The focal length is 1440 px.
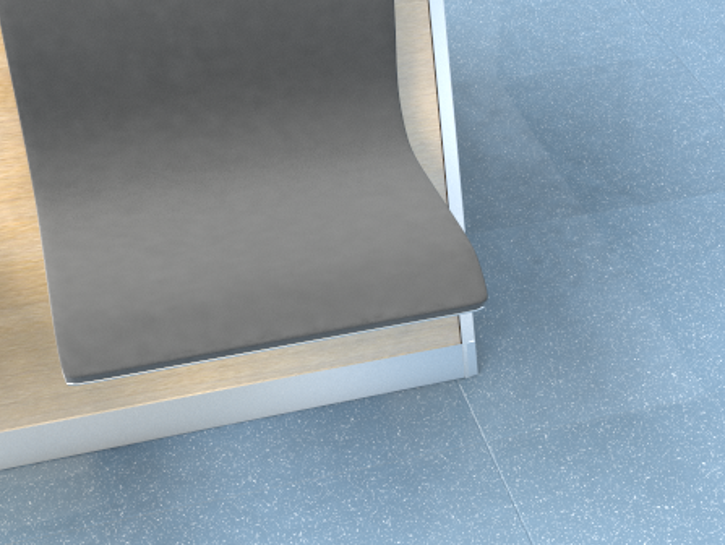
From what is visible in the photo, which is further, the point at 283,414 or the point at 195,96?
the point at 283,414

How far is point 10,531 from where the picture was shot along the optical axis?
1.96 meters

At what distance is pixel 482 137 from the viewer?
2708 millimetres

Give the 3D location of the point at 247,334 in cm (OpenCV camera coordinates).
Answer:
(-13, 7, 166)

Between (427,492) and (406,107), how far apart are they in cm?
54

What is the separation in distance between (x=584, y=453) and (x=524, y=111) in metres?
0.94

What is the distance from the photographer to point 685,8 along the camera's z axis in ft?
10.2

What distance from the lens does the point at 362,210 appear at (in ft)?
6.01

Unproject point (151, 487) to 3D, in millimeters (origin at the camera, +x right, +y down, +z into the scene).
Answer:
(-286, 295, 2011)

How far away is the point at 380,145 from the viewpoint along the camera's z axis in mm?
1972

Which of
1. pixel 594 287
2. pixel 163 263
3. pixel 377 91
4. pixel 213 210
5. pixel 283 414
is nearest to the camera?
pixel 163 263

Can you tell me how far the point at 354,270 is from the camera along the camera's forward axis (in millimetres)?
1712

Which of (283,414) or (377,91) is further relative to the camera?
(283,414)

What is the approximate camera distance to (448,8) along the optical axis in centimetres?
312

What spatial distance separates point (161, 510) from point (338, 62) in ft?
2.12

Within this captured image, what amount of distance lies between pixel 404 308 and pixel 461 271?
0.28 feet

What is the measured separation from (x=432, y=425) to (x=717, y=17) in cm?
143

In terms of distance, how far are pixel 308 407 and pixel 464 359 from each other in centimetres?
24

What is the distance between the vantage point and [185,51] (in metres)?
1.89

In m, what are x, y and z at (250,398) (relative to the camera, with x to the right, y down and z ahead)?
(-0.16, 0.18, 2.10)

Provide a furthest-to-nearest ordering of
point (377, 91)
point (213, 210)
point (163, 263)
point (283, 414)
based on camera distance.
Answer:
point (283, 414), point (377, 91), point (213, 210), point (163, 263)

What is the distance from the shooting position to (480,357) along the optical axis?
2.21 metres
